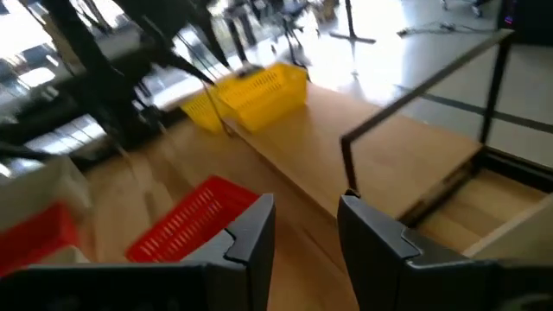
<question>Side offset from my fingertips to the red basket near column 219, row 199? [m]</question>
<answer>Left by 0.101 m</answer>
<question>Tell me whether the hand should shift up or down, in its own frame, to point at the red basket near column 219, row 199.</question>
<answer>Down</answer>
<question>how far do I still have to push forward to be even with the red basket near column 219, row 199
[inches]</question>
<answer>10.6 in</answer>
